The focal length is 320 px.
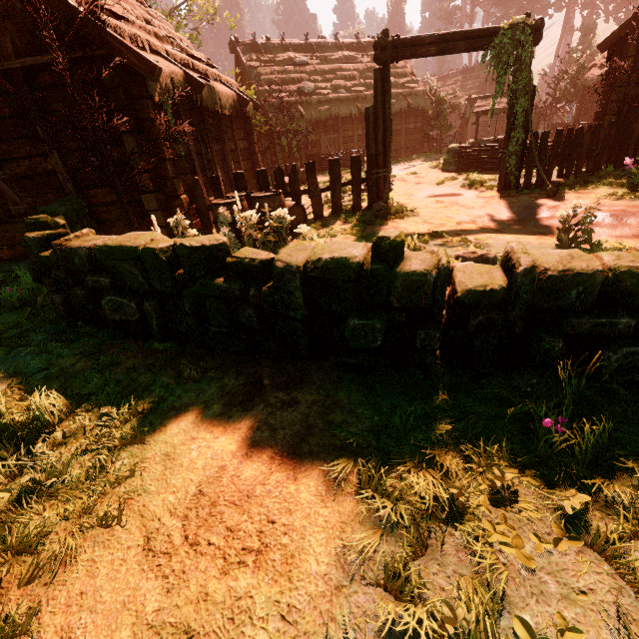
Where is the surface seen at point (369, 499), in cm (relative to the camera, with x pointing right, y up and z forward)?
(29, -103, 182)

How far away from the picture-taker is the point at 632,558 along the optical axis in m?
1.41

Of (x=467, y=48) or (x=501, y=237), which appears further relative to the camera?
(x=467, y=48)

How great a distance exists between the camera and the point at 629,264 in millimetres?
2039

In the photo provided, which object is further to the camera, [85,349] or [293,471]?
[85,349]

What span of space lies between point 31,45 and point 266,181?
5.00 metres

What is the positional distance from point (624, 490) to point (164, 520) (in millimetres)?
2554

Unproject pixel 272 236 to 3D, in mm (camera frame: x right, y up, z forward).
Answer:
(-633, 1113, 4266)

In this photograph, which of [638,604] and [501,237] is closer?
[638,604]

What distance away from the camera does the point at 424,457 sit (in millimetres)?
1993

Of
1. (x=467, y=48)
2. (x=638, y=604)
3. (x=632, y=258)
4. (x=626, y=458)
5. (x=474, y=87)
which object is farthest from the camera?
(x=474, y=87)

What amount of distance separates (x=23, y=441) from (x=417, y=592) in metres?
3.03

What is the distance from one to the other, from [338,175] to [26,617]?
8581 mm

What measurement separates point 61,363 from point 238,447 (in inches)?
102

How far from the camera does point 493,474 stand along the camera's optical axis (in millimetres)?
1743

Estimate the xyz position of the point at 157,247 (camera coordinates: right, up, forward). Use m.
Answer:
(-1.50, 0.67, 2.96)

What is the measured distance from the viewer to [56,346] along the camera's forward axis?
3.71 metres

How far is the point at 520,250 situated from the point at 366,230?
16.2 ft

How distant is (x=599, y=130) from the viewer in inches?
346

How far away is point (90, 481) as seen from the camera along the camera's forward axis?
2170mm

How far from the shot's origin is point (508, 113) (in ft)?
26.9

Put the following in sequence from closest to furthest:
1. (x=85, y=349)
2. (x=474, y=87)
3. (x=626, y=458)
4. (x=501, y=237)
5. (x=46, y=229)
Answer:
(x=626, y=458) → (x=85, y=349) → (x=46, y=229) → (x=501, y=237) → (x=474, y=87)

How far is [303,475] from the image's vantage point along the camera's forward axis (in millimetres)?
1996
